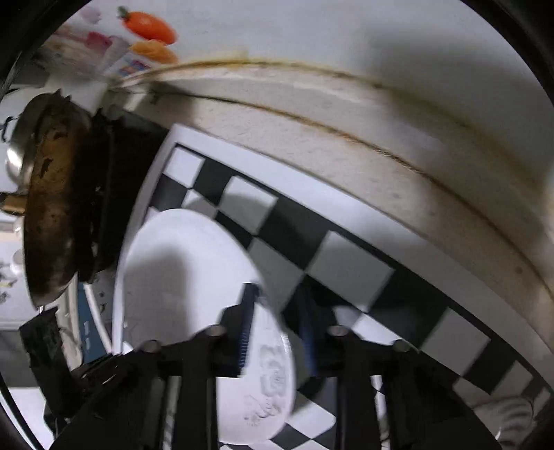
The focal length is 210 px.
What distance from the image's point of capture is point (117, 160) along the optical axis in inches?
8.01

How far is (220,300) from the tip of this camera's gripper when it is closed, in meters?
0.041

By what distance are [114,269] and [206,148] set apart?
0.210 metres

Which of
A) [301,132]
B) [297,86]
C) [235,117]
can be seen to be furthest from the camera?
[235,117]

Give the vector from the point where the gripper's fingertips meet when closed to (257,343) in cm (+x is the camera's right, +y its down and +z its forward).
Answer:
(-1.3, 3.1, -0.8)

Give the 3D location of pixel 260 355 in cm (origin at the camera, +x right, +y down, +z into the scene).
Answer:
(-1.0, 7.6, 12.0)

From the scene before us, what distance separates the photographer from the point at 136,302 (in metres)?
0.165

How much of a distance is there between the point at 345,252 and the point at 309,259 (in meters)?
0.021

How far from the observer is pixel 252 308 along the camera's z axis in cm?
9.7

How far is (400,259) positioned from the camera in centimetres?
10.0

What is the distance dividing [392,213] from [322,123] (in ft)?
0.229

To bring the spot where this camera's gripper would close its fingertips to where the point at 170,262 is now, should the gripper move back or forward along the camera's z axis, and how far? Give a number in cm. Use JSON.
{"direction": "forward", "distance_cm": 2.7}

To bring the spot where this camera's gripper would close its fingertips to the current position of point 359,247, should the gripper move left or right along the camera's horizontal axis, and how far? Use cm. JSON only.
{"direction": "right", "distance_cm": 4.5}

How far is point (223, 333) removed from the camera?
7.6cm

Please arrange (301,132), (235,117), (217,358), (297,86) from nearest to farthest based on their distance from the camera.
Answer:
(217,358), (297,86), (301,132), (235,117)

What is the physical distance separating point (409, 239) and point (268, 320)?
8.9 cm

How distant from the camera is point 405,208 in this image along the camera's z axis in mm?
99

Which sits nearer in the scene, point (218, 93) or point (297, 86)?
point (297, 86)

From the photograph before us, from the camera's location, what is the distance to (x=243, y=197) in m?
0.146

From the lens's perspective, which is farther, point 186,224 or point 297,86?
point 186,224

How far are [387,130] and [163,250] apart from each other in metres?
0.176

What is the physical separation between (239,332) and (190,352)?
2.2 centimetres

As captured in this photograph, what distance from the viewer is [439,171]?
8.2 cm

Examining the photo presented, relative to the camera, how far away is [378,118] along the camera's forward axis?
0.081 meters

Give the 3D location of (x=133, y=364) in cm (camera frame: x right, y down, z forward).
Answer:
(-5.3, 4.8, 5.5)

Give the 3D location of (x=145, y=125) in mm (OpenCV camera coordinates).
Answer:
(-176, -149, 221)

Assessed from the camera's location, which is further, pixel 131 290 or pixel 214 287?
pixel 131 290
